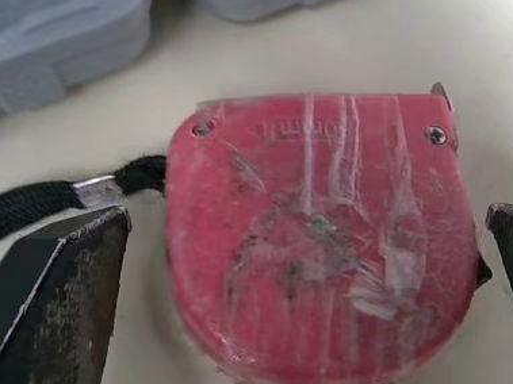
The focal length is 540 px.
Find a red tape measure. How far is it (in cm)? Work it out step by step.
Pixel: (320, 238)
Endpoints: (167, 254), (475, 228)
Apparent span = sqrt((475 - 167)**2 + (254 - 228)**2) = 309 px
Physical span ~ 5.3 cm
Depth = focal length * physical span / apparent span = 540 * 5.3 / 309 = 9.3 cm
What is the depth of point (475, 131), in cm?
12.4
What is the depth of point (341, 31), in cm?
13.7
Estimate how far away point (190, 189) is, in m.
0.093
